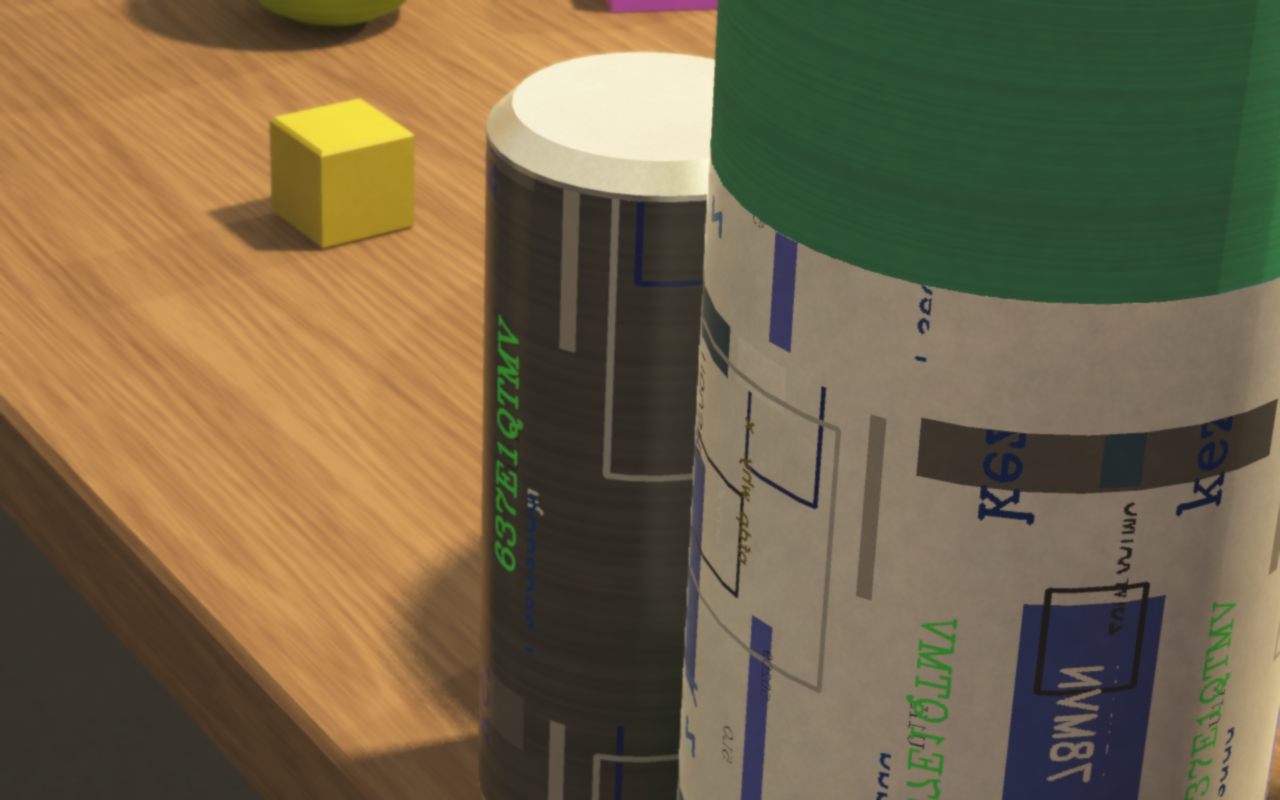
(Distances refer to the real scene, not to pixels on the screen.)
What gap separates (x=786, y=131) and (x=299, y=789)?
23.2 cm

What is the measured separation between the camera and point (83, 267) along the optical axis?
726mm

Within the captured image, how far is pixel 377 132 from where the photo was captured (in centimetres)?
73.9

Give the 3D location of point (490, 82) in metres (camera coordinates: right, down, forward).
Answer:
(-0.042, -0.088, 0.839)

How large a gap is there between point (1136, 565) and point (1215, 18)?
0.07 metres

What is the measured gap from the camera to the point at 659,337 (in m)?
0.47

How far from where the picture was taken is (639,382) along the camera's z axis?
47.2cm

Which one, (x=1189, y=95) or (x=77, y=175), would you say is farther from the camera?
(x=77, y=175)

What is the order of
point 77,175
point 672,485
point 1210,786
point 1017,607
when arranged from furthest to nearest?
point 77,175 > point 672,485 > point 1210,786 > point 1017,607

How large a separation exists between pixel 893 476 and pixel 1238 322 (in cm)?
4.8

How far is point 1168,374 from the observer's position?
37.8 cm

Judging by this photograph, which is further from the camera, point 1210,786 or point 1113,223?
point 1210,786

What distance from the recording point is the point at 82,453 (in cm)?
64.5

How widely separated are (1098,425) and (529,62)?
0.49 meters

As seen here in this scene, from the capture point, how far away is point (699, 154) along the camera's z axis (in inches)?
18.16

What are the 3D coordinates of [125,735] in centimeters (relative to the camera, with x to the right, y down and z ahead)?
(-29.6, 19.3, 173.6)

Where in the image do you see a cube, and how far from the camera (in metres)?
(342, 173), 0.733 metres

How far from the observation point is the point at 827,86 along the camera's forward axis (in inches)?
14.63
